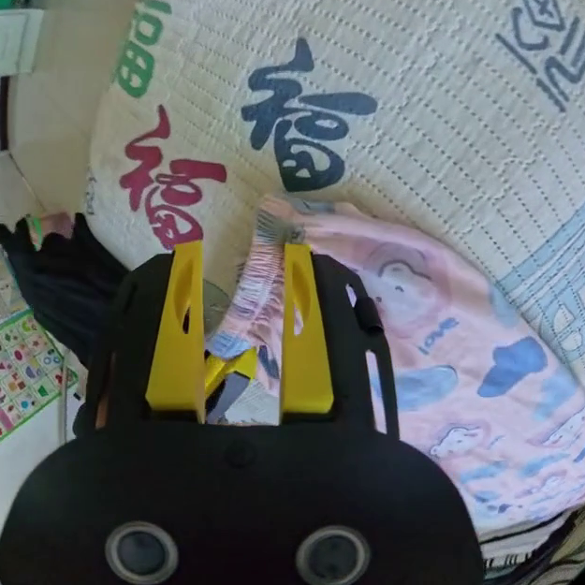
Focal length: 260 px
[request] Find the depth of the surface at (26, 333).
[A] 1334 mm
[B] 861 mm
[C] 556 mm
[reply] B
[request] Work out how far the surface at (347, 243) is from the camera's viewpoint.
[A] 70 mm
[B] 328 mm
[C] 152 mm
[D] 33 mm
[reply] C
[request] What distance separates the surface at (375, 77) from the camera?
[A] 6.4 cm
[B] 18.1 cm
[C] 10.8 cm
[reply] C
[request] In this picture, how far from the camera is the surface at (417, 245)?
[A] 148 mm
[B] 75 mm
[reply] A
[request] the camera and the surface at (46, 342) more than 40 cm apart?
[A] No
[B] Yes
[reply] B
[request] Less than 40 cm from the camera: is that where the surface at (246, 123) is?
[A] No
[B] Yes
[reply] B
